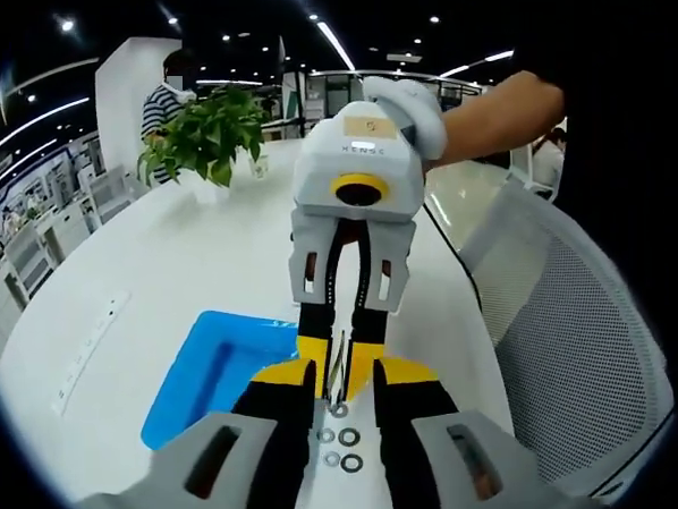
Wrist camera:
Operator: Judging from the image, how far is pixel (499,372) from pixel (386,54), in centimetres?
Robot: 608.1
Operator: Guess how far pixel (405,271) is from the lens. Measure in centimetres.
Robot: 15.4
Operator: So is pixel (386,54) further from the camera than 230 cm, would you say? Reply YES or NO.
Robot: YES
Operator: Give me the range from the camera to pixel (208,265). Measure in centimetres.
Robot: 38.6
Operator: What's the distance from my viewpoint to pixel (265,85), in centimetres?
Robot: 453.2
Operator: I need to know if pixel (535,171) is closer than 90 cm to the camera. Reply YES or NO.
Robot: NO
